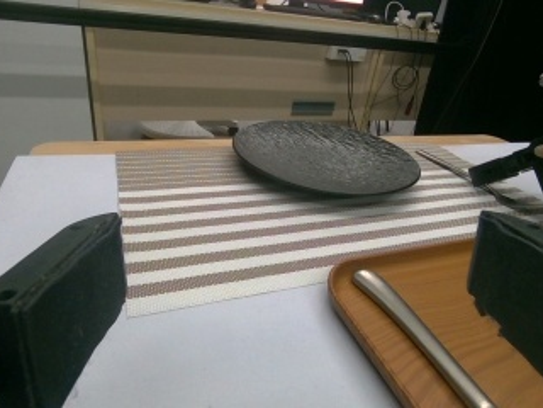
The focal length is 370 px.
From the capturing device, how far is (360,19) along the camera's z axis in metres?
1.655

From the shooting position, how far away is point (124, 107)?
1.339 m

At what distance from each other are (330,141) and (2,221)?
14.16 inches

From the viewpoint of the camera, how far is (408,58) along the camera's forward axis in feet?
5.540

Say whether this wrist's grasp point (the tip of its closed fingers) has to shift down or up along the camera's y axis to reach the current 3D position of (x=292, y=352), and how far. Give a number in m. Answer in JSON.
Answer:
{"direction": "down", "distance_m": 0.073}

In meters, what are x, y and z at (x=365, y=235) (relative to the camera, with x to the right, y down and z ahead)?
(0.079, 0.026, 0.313)

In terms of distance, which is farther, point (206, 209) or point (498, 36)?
point (498, 36)

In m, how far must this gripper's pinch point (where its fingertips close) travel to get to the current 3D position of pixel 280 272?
0.147

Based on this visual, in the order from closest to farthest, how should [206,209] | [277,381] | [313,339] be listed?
[277,381], [313,339], [206,209]

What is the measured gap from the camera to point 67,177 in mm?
331

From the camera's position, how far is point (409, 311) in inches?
8.87

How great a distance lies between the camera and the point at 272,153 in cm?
41.8

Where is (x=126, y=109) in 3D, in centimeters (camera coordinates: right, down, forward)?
(-54.1, -35.1, 134.5)

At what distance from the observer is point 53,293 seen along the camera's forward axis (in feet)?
0.203

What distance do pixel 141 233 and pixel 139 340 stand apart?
99mm

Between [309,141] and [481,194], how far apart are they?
0.204 meters

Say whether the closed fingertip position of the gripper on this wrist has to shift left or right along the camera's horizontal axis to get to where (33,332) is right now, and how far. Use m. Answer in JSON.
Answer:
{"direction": "left", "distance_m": 0.043}

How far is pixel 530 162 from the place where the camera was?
360 millimetres

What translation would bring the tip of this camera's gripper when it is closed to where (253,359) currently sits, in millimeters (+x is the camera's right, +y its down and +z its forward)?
(-15, 74, 78)

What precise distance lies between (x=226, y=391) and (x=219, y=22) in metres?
1.052

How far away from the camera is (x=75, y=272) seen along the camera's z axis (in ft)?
0.225

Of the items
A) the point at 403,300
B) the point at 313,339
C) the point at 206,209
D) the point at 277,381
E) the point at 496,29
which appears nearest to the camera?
the point at 277,381

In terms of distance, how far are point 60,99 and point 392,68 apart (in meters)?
1.373

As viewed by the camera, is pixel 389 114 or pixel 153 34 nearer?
pixel 153 34

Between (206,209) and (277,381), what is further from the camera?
(206,209)

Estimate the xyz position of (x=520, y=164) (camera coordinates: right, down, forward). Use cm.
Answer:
(24.2, -3.9, 36.6)

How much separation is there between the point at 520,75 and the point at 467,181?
130.4 centimetres
